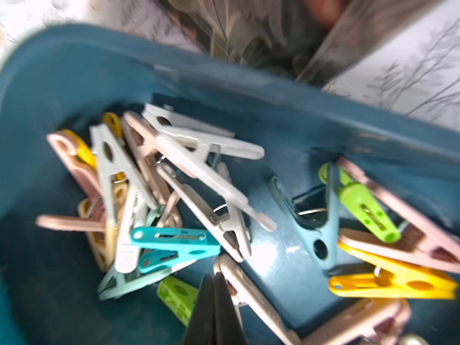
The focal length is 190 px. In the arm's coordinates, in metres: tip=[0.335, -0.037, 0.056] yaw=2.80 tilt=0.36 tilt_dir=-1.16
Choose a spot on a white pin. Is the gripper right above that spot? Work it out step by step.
White pin: pixel (249, 295)
Where the gripper would land: (222, 254)
Gap right in the image ≈ 0.018 m
Gap up in the image ≈ -0.023 m
Image right, in the arm's axes = (cos(yaw), sin(yaw)) = (cos(2.80), sin(2.80)) = (-0.942, 0.335)
Image up, in the arm's axes = (-sin(yaw), cos(yaw)) = (-0.335, -0.942)
Move = gap right * image right + gap up * image up = 0.018 * (-0.942, 0.335) + (-0.023) * (-0.335, -0.942) = (-0.009, 0.028) m
Goal = tip + move = (0.335, -0.037) + (-0.009, 0.028) = (0.326, -0.009) m
Distance to move = sqrt((-0.009)^2 + 0.028^2) = 0.029 m
Lined up (within 0.02 m)? 0.029 >= 0.02, so no
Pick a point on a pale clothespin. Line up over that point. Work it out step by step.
Pale clothespin: pixel (427, 247)
Where the gripper would land: (222, 254)
Gap right in the image ≈ 0.098 m
Gap up in the image ≈ 0.021 m
Image right, in the arm's axes = (cos(yaw), sin(yaw)) = (cos(2.80), sin(2.80)) = (-0.942, 0.335)
Image up, in the arm's axes = (-sin(yaw), cos(yaw)) = (-0.335, -0.942)
Move = gap right * image right + gap up * image up = 0.098 * (-0.942, 0.335) + 0.021 * (-0.335, -0.942) = (-0.099, 0.013) m
Goal = tip + move = (0.335, -0.037) + (-0.099, 0.013) = (0.236, -0.024) m
Distance to move = sqrt((-0.099)^2 + 0.013^2) = 0.100 m
Lined up already (within 0.02 m)? 0.100 >= 0.02, so no
